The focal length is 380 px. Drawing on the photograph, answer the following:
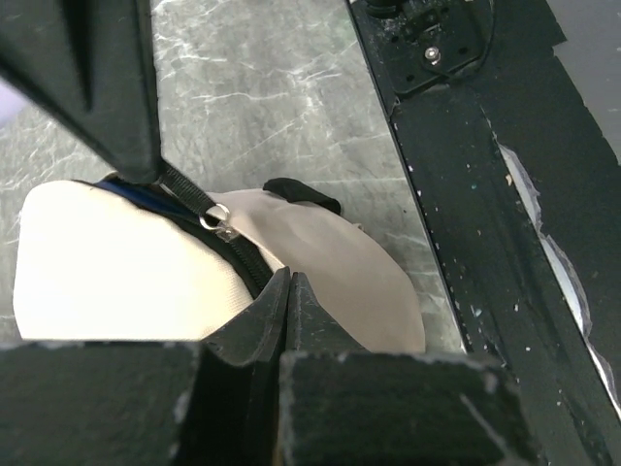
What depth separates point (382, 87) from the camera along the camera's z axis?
1.011 feet

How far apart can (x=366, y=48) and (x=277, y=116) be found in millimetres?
99

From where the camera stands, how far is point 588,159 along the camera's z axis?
0.740 ft

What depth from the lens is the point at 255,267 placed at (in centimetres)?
16.2

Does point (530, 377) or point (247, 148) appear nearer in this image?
point (530, 377)

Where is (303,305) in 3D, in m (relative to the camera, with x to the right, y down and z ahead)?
(-0.002, 0.019, 0.105)

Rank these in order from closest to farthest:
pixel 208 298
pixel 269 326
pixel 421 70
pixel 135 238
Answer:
pixel 269 326, pixel 208 298, pixel 135 238, pixel 421 70

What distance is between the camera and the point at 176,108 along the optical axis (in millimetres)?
439

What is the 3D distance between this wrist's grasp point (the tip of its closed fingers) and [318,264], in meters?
0.05

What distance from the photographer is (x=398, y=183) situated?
28.7 cm

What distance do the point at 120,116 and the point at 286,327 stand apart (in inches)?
4.23

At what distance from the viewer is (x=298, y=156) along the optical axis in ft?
1.11

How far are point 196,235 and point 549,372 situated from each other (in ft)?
0.69

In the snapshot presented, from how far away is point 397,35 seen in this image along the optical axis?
30.3 cm

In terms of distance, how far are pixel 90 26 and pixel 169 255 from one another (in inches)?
3.53

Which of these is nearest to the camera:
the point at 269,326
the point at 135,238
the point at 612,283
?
the point at 269,326

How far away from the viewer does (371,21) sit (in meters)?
0.32

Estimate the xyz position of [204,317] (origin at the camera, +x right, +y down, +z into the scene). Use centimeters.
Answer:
(-4.3, 3.4, 15.4)

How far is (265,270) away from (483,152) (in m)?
0.18

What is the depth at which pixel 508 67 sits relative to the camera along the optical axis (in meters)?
0.26

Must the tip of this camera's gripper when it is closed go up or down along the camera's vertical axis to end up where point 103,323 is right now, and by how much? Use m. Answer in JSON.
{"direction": "down", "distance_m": 0.025}

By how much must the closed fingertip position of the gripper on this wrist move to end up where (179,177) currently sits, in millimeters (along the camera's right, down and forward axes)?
(-51, -43, 18)

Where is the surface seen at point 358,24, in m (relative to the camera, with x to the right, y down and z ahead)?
(0.044, -0.186, 0.333)

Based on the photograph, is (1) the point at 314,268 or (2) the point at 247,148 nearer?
(1) the point at 314,268

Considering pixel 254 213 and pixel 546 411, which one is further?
pixel 546 411

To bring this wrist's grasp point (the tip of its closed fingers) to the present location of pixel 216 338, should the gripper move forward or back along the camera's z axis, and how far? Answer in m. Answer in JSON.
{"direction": "back", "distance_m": 0.067}

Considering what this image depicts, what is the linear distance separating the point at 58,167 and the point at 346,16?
0.46 metres
